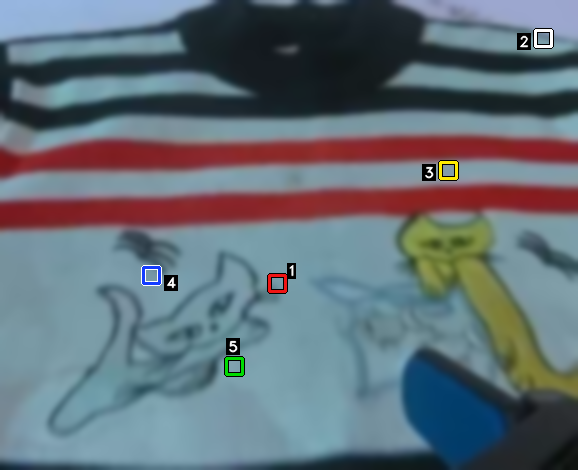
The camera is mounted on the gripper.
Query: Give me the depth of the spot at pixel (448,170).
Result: 31.8 cm
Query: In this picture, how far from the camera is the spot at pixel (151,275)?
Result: 26.7 cm
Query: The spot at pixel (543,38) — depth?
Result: 39.6 cm
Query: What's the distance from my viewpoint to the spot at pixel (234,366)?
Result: 24.2 cm
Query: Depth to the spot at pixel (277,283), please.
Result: 26.9 cm
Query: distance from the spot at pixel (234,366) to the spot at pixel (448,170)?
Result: 14.7 cm
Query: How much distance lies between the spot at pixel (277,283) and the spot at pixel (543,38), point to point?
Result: 25.9 cm
